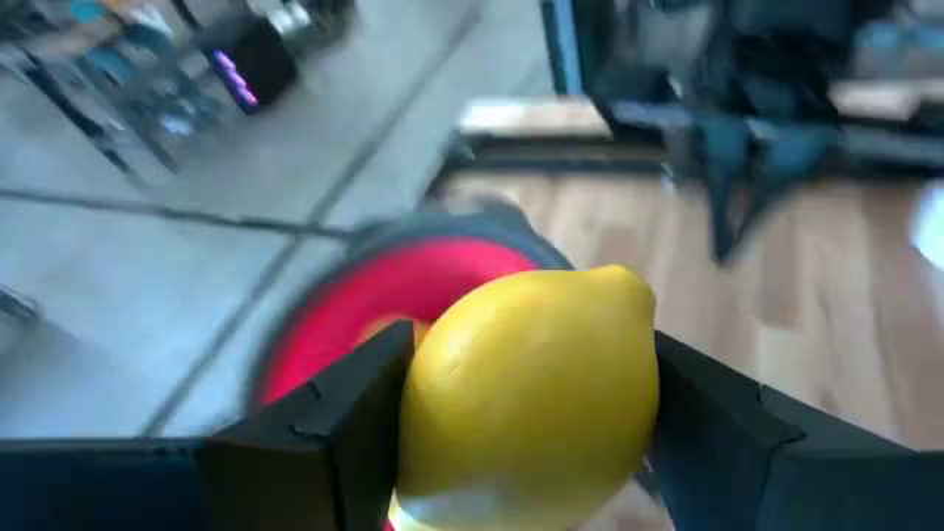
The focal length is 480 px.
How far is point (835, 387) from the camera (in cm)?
38.4
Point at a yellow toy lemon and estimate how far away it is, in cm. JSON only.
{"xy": [528, 407], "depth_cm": 7.7}
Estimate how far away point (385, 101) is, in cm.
281.4
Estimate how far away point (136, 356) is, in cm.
190.5
